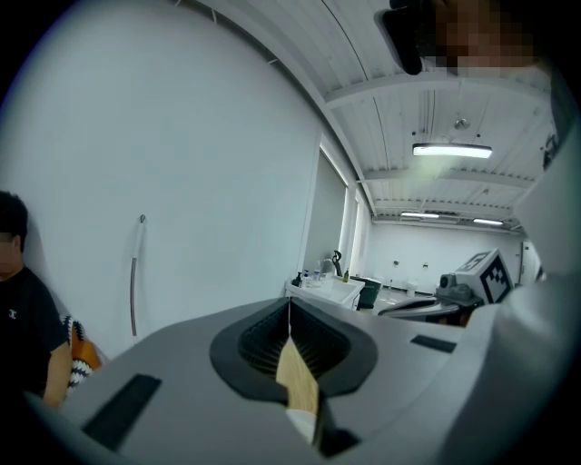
(1) Depth-wise, the point at (349, 155) or the point at (317, 269): which comes first?
Solution: The point at (317, 269) is closer.
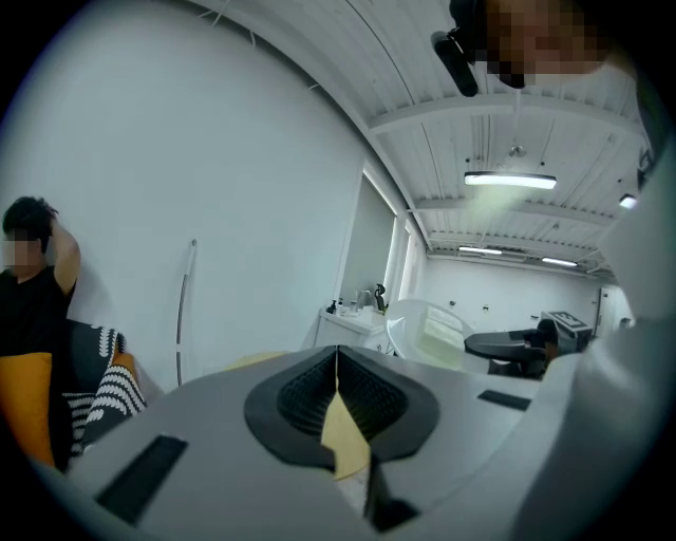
(2) Depth-wise, the point at (399, 271) or the point at (213, 293): which comes first?
Solution: The point at (213, 293) is closer.
